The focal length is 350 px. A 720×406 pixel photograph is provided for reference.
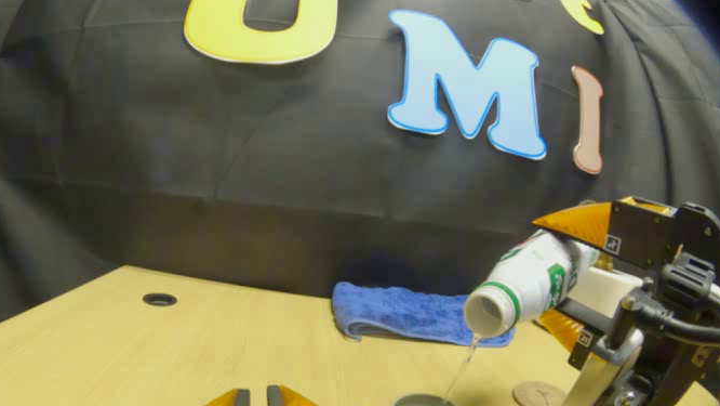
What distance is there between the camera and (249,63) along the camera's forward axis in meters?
0.619

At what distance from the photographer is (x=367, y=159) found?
667 millimetres

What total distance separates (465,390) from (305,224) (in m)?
0.441

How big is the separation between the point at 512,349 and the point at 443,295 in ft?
0.737

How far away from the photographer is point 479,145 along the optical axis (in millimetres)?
704

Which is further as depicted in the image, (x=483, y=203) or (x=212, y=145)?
(x=483, y=203)

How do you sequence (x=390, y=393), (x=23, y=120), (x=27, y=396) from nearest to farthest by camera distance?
(x=27, y=396) → (x=390, y=393) → (x=23, y=120)

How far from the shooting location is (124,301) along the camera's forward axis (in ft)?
1.384

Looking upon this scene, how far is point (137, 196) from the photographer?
0.577 m

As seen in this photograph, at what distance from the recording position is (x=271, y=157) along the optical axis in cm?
63.5

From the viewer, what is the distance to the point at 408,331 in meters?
0.527

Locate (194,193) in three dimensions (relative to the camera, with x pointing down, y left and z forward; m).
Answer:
(-0.026, 0.318, 0.605)

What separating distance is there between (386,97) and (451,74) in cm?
17.3

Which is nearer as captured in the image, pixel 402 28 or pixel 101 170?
pixel 101 170

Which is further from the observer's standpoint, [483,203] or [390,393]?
[483,203]

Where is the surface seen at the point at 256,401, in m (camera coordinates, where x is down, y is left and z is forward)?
(0.212, 0.084, 0.262)

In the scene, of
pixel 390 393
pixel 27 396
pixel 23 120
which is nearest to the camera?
pixel 27 396

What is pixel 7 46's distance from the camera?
1.351ft

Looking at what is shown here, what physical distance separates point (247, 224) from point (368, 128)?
12.71 inches

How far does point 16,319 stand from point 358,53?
798mm

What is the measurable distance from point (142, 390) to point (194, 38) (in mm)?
718

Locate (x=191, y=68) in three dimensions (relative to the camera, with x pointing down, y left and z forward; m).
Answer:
(-0.324, 0.316, 0.589)

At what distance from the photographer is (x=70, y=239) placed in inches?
21.76
